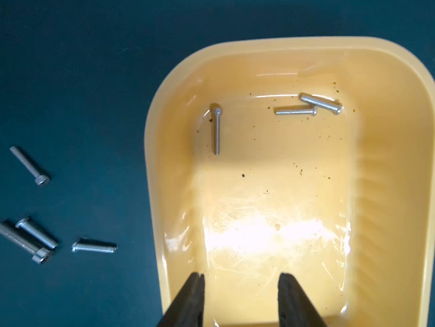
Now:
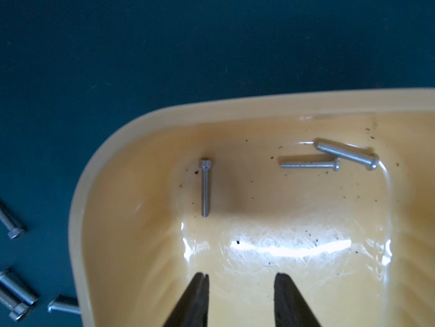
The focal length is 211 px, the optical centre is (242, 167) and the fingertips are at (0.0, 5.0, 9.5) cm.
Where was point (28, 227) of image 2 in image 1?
[52, 175]
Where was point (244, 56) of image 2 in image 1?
[247, 30]
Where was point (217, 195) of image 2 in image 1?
[226, 139]
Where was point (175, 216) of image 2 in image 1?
[194, 156]
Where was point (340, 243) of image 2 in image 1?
[317, 172]
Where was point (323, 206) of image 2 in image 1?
[306, 144]
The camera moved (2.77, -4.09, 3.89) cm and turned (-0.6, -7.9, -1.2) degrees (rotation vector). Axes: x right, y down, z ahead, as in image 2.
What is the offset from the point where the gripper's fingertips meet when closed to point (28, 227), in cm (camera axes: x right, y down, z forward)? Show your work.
In image 1: (52, 175)
Lens distortion: small
Without the rotation = (52, 175) rotated by (0.6, 7.9, 1.2) degrees = (99, 169)
Shift in x = 99 − 28 = 71 px
Pixels from centre = 99 − 242 = -143 px
Depth = (focal length × move right − pixels from centre × move ahead) ÷ shift = (211 × 2.77 − (-143) × 3.89) ÷ 71 = (584.47 − (-556.27)) ÷ 71 = 1140.74 ÷ 71 = 16.1 cm
Right of the camera ≈ -16.5 cm
Down from the camera ≈ 4.3 cm
Offset = (right, down, depth) − fingertips = (-16.5, 4.3, 16.1) − (0.0, 5.0, 9.5) = (-16.5, -0.7, 6.6) cm
If I closed now, would that point be between the fingertips? no
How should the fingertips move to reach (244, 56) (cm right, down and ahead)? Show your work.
In image 1: (247, 30)
Lens distortion: small
Without the rotation = (247, 30) rotated by (0.6, 7.9, 1.2) degrees = (280, 25)
Shift in x = 280 − 244 = 36 px
Pixels from centre = 280 − 242 = 38 px
Depth = (focal length × move right − pixels from centre × move ahead) ÷ shift = (211 × 2.77 − 38 × 3.89) ÷ 36 = (584.47 − 147.82) ÷ 36 = 436.65 ÷ 36 = 12.1 cm
Right of the camera ≈ 0.1 cm
Down from the camera ≈ -6.0 cm
Offset = (right, down, depth) − fingertips = (0.1, -6.0, 12.1) − (0.0, 5.0, 9.5) = (0.1, -11.0, 2.6) cm
If I closed now, would that point be between the fingertips? no
